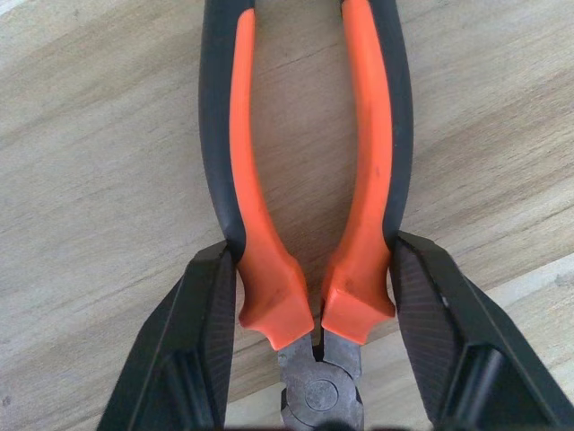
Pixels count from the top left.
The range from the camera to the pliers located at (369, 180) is 8.6 centimetres.
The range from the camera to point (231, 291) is 8.9 centimetres.
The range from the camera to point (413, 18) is 9.9 centimetres.
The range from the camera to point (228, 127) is 8.2 centimetres.
